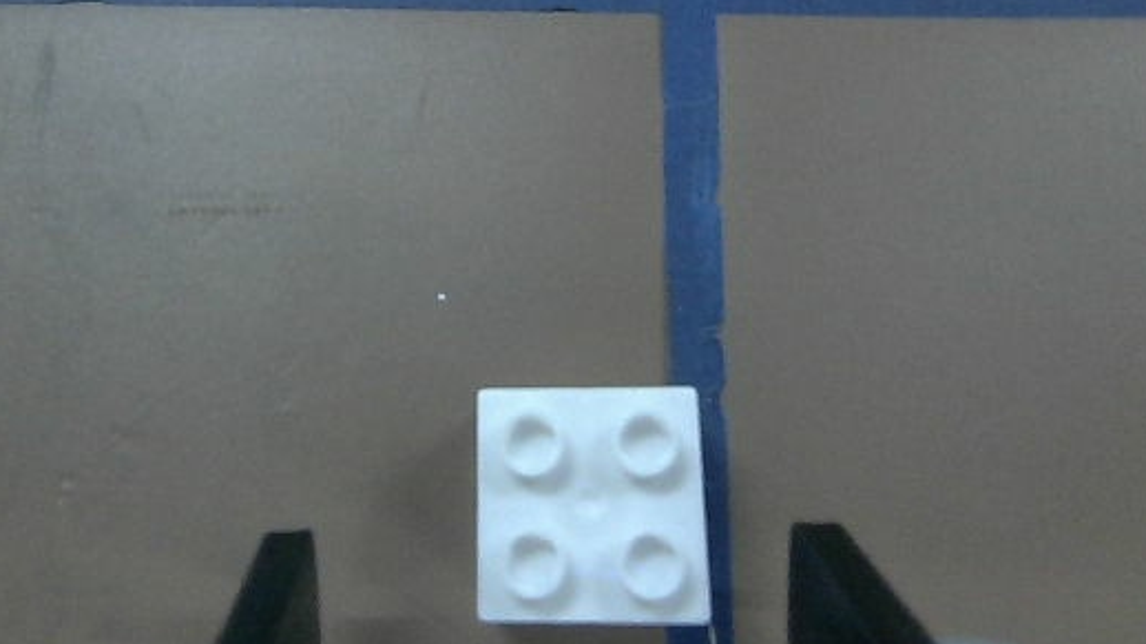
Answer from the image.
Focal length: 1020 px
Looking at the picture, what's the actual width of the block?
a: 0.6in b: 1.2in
b
